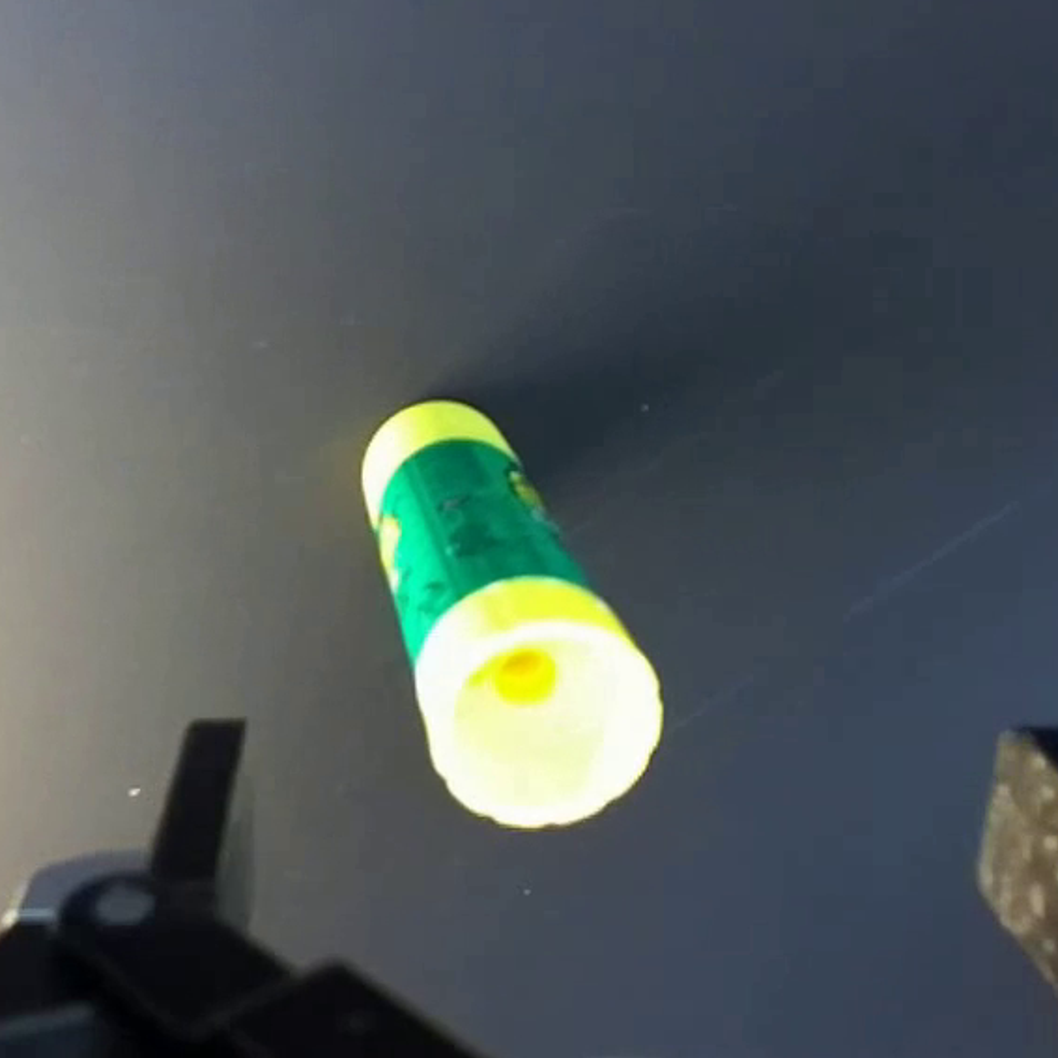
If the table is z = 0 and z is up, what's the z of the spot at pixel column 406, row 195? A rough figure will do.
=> 0.00 m
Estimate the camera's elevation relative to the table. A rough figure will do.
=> 0.27 m
